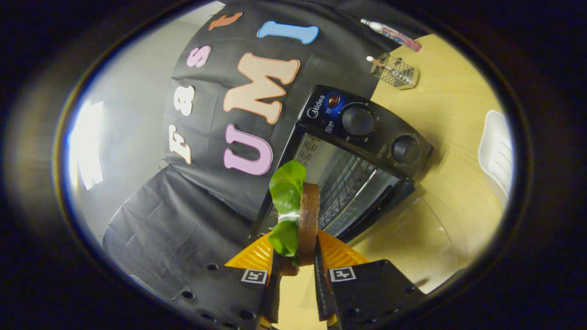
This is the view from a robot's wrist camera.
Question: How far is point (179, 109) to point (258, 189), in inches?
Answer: It comes to 34.4 in.

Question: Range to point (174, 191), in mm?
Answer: About 862 mm from the camera.

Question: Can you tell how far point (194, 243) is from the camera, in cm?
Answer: Point (194, 243) sits about 68.0 cm away.

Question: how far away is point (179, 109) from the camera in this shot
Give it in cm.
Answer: I'd say 70.6 cm.

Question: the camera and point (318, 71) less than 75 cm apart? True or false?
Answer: True.

